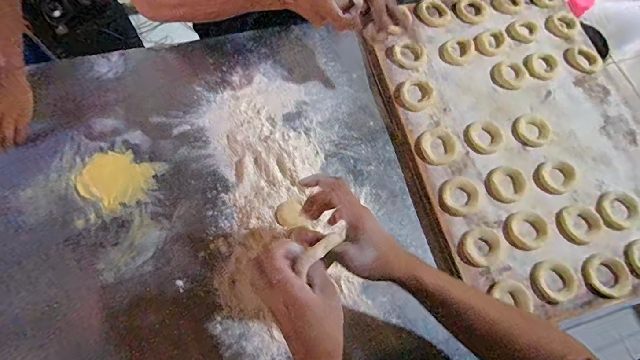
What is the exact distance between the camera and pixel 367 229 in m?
0.388

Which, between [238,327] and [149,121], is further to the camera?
[149,121]

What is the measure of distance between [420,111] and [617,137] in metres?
0.350

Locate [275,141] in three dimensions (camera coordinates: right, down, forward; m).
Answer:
(-0.072, -0.063, 0.568)

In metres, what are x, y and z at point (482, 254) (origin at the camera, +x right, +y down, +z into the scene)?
(0.244, 0.112, 0.524)

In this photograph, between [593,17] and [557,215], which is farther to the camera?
[593,17]

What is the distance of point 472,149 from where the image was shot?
58.9cm

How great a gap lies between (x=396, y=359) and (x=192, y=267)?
31.9 cm

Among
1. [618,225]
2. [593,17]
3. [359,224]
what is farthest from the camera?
[593,17]

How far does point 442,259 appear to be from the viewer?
1.789 feet

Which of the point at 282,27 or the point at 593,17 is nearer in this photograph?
the point at 282,27

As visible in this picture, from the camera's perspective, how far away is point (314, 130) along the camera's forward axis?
2.000 feet

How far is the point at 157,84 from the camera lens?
609 millimetres

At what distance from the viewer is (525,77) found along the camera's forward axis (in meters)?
0.642

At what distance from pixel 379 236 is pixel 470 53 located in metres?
0.452

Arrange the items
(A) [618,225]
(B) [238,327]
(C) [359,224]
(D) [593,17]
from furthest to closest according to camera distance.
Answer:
(D) [593,17]
(A) [618,225]
(B) [238,327]
(C) [359,224]

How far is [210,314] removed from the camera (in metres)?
0.493

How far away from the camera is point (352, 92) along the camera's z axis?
64.5cm

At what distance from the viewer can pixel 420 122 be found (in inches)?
23.62

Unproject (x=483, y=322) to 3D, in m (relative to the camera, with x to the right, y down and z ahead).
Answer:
(0.180, 0.157, 0.384)

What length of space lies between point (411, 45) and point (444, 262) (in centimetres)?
39.5

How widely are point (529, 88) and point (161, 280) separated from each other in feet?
2.291

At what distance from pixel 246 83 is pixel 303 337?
0.447 meters
